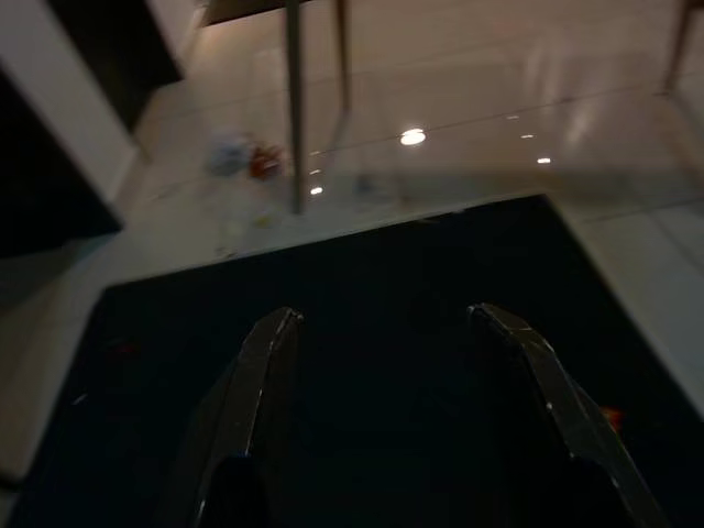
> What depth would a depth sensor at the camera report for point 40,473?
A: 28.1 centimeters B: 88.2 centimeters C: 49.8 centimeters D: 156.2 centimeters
B
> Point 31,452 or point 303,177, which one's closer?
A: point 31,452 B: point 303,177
A
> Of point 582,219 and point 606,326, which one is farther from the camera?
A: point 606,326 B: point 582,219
B
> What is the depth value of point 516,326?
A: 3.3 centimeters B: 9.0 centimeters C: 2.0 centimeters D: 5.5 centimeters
B
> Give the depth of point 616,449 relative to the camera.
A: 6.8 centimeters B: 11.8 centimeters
A
